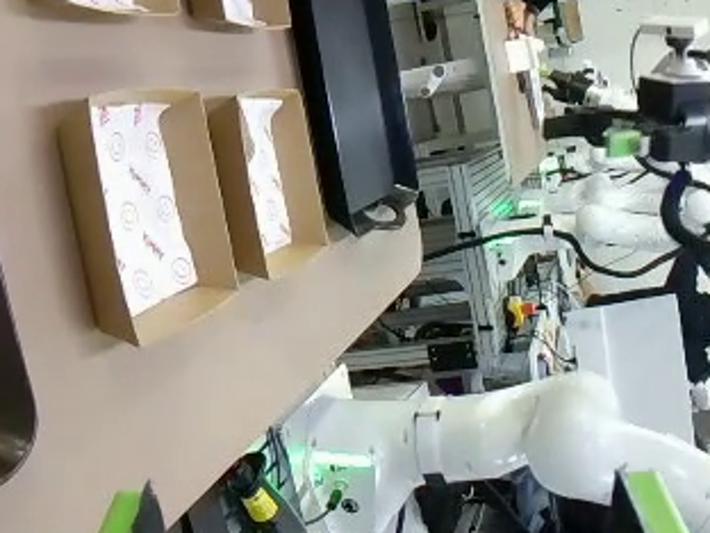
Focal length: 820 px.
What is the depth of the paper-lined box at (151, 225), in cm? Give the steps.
Physical size ≈ 15.5 cm
Opposite edges: (125, 92), (172, 332)
Apparent size = √((172 - 125)² + (332 - 92)²) = 245 px
Depth = focal length × physical size / apparent size = 820 × 15.5 / 245 = 51.9 cm
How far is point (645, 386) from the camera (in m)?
2.76
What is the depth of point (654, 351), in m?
2.74
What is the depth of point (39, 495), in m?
0.38
